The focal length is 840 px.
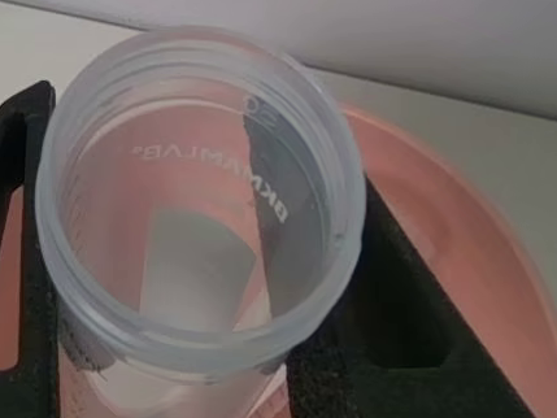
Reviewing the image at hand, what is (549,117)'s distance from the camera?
33.2cm

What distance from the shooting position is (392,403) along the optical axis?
80 millimetres

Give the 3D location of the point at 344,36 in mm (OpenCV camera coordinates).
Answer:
(23, -63, 314)

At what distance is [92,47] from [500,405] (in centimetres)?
27.9

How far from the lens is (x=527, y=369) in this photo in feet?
0.715

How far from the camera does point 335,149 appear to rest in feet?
0.298

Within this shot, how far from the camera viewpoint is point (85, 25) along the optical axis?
334 mm

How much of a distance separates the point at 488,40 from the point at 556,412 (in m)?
0.138

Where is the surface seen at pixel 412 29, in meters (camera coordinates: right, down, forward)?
(0.044, -0.063, 0.303)

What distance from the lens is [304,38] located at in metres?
0.320

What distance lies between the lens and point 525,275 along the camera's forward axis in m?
0.220

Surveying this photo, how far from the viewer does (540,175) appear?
12.60 inches

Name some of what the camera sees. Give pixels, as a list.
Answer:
- clear test tube (195, 249)
